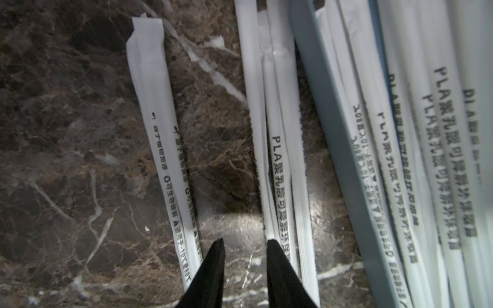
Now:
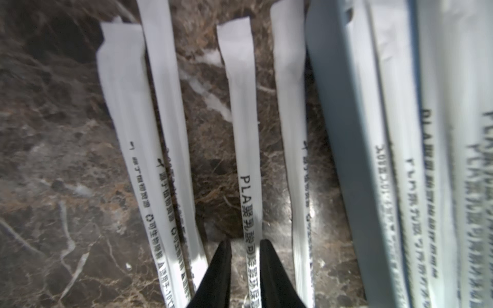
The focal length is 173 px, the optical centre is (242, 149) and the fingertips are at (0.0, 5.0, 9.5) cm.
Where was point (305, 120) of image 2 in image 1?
[297, 88]
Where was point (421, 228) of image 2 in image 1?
[397, 173]
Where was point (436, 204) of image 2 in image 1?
[408, 155]
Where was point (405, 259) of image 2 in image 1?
[389, 208]
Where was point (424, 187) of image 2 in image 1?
[395, 138]
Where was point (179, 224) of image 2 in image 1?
[191, 186]
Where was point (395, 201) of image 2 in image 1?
[373, 153]
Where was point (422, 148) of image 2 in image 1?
[391, 106]
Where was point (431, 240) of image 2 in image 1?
[408, 189]
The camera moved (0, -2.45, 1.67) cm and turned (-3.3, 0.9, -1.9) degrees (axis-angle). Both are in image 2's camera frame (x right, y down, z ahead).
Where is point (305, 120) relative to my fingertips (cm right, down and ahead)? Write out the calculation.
Same point in image 1: (297, 88)
Lens distortion: small
With the camera's turn undone = (297, 88) rotated by (3.3, -0.9, 1.9) degrees = (297, 79)
Shift in y = 79 - 120 = -41 px
Pixels from centre = 79 - 149 = -70 px
Depth = (focal length * move down - pixels from centre * move ahead) / shift = (173 * (-2.45) - (-70) * 1.67) / (-41) = (-423.85 - (-116.9)) / (-41) = -306.95 / (-41) = 7.5 cm
Right of the camera = (x - centre x) * depth / focal length = (305 - 242) * 7.5 / 173 = 2.7 cm
Down from the camera = (y - centre y) * depth / focal length = (120 - 149) * 7.5 / 173 = -1.3 cm
Offset = (right, down, depth) - fingertips = (2.7, -1.3, 7.5) - (0.0, 5.0, 9.5) = (2.7, -6.3, -2.0) cm
Is that point where the fingertips would close? no
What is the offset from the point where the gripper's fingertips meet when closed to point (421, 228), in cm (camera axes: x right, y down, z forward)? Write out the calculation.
Same point in image 1: (397, 173)
Lens distortion: small
With the camera's turn undone = (397, 173) rotated by (3.3, -0.9, 1.9) degrees = (390, 168)
Shift in y = 168 - 228 = -60 px
Pixels from centre = 168 - 149 = 19 px
Depth = (focal length * move down - pixels from centre * move ahead) / shift = (173 * (-2.45) - 19 * 1.67) / (-60) = (-423.85 - 31.73) / (-60) = -455.58 / (-60) = 7.6 cm
Right of the camera ~ 7.9 cm
Down from the camera ~ 3.2 cm
Offset = (right, down, depth) - fingertips = (7.9, 3.2, 7.6) - (0.0, 5.0, 9.5) = (7.9, -1.8, -1.9) cm
Is that point where the fingertips would close? no
